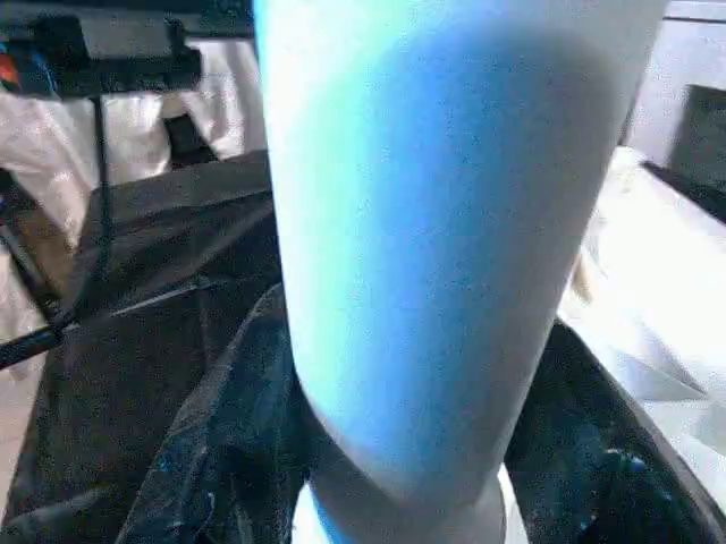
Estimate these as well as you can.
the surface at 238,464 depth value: 2.4 in
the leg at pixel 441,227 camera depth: 2.0 in
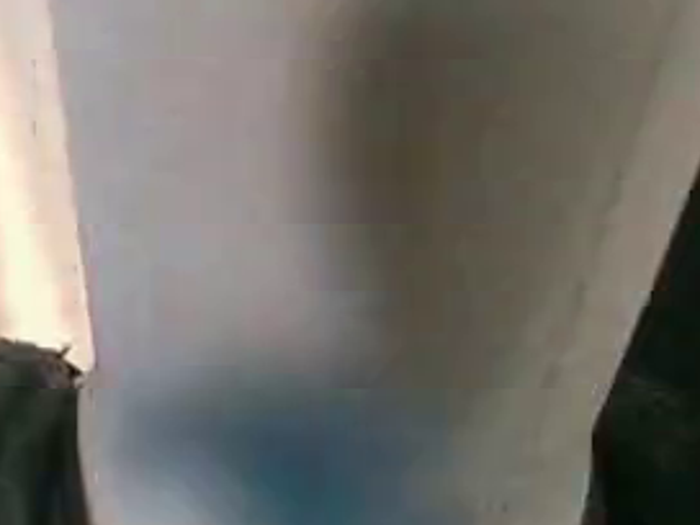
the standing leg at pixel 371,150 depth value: 2.0 in
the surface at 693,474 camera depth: 2.9 in
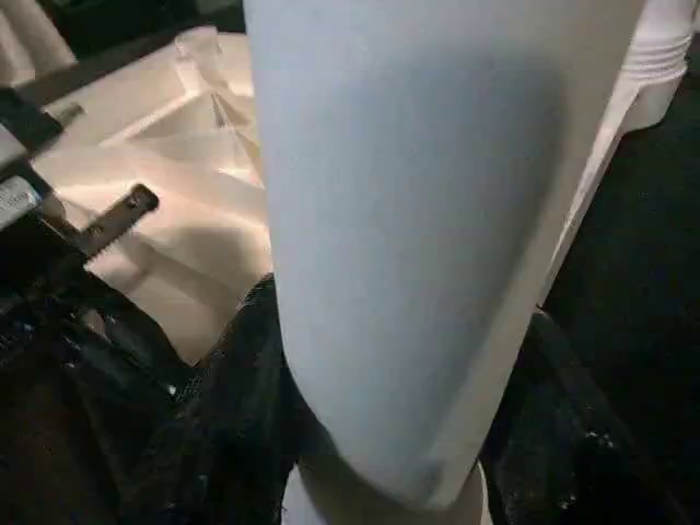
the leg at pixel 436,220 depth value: 1.9 in
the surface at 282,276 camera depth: 2.4 in
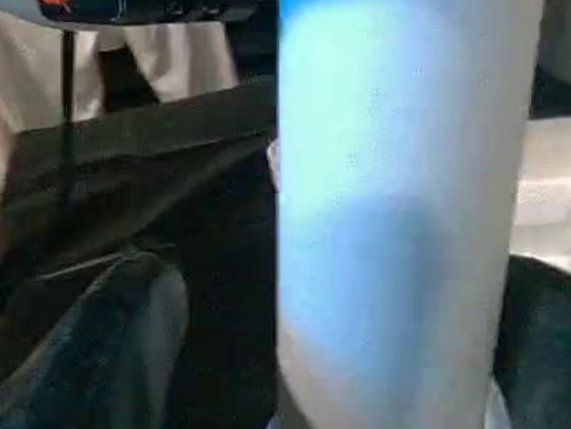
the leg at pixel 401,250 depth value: 2.8 in
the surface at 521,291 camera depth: 3.3 in
